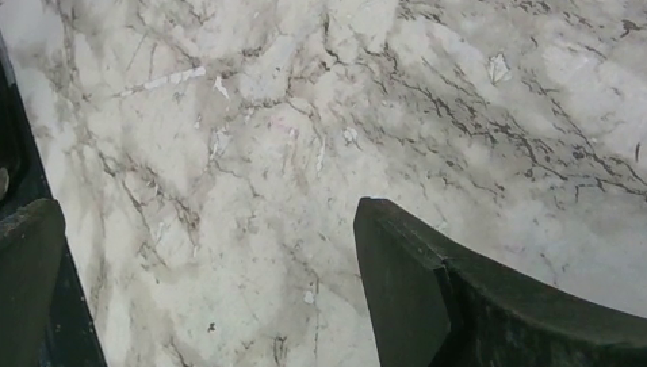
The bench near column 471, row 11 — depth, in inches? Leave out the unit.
9.3
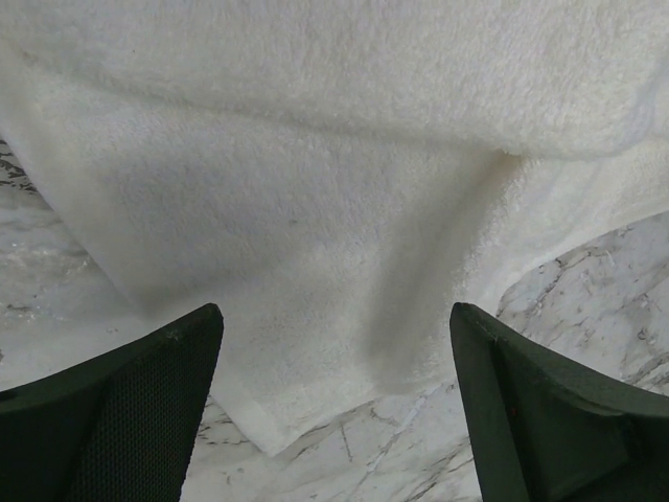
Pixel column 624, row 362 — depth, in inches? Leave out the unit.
12.3
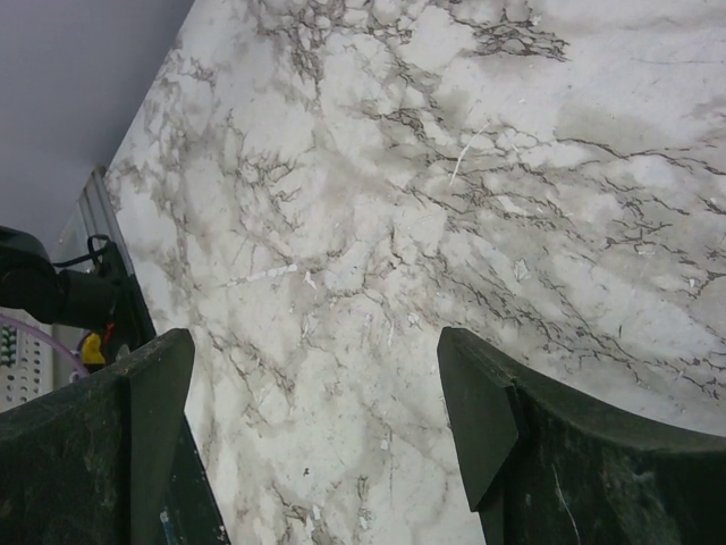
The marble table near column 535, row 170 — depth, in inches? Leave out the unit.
10.3
